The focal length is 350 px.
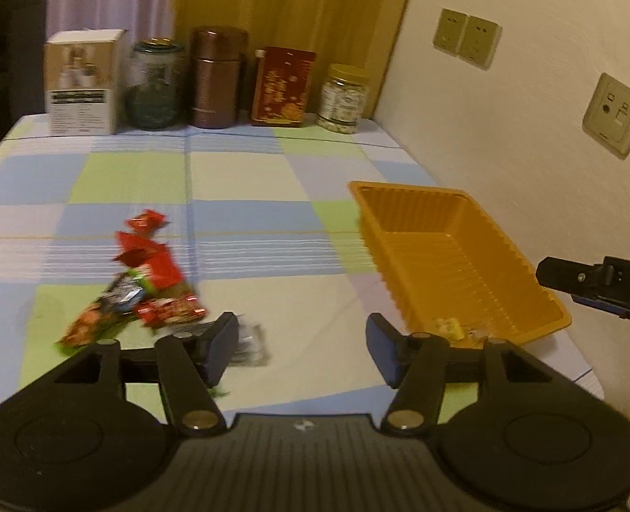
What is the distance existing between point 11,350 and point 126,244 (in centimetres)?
16.6

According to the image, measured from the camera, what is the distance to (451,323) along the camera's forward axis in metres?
0.367

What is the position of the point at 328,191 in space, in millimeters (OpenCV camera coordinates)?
(22, -100, 541)

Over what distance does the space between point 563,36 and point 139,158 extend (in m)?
0.694

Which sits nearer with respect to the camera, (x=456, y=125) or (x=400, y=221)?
(x=400, y=221)

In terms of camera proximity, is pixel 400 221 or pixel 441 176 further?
pixel 441 176

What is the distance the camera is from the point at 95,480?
0.040 m

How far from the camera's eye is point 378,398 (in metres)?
0.296

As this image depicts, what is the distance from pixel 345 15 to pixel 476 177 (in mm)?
452

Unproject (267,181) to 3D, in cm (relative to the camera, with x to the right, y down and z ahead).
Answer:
(-7.3, -11.4, 52.7)

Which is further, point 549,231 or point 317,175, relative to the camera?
point 317,175

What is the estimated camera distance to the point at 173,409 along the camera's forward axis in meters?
0.064

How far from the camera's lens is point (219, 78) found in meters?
0.570

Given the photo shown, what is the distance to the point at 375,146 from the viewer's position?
2.367 feet

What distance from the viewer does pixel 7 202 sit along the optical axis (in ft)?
1.144

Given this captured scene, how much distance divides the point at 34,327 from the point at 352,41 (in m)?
0.794

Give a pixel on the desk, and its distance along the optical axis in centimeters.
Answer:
(266, 200), 48.9 centimeters

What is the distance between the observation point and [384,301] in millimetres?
390
